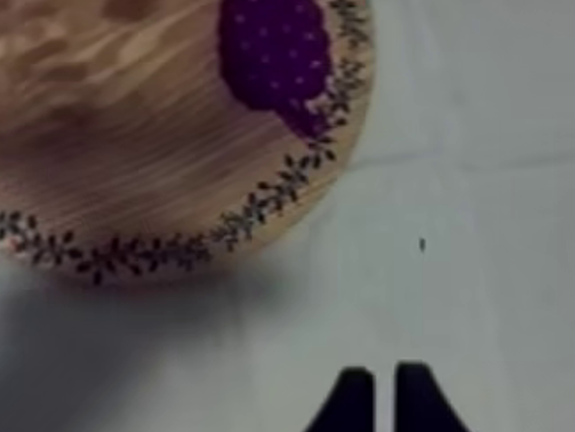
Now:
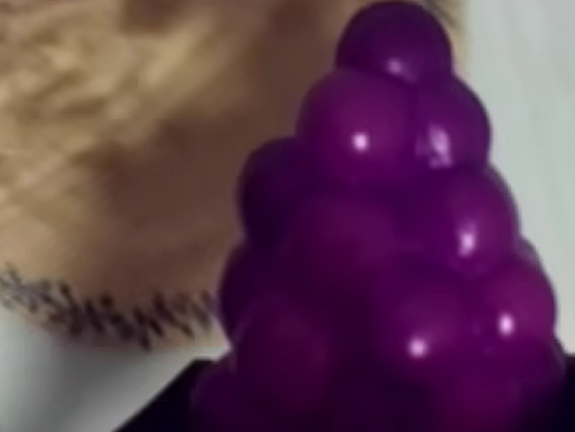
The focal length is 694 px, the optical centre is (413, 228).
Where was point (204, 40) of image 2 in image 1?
[171, 30]
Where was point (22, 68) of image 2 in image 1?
[18, 32]
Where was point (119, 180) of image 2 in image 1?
[89, 133]
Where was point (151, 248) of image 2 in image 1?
[110, 192]
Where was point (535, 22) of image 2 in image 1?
[426, 47]
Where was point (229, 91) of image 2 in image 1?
[186, 73]
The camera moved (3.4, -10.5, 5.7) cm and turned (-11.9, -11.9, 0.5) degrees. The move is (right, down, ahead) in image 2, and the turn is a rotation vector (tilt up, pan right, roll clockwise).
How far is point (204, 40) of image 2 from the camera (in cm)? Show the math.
Match in image 1: (171, 30)
Lens distortion: too large to triangulate
Depth ≈ 31.5 cm
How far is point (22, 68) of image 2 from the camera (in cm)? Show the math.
Match in image 1: (18, 32)
Lens distortion: too large to triangulate
Depth ≈ 29.0 cm
